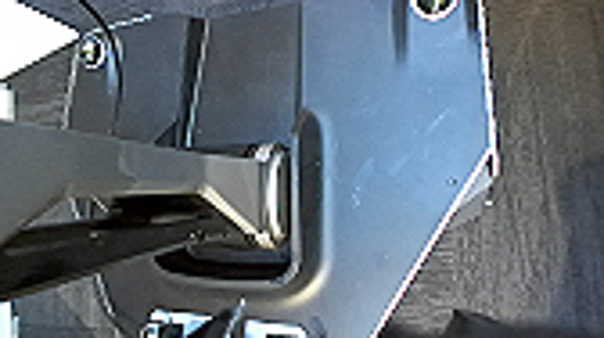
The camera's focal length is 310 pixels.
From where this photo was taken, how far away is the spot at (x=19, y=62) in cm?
The distance between the lens and the spot at (x=19, y=62) is 88.6 centimetres.
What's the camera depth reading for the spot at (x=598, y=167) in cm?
Seen from the camera, the spot at (x=598, y=167) lies at a depth of 59.3 centimetres.
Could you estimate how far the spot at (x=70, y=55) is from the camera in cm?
The depth of the spot at (x=70, y=55) is 90.6 centimetres.
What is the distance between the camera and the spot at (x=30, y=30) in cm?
Along the camera's viewing axis, the spot at (x=30, y=30) is 76.6 centimetres out.
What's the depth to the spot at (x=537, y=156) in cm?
The distance between the lens and the spot at (x=537, y=156) is 61.5 centimetres.
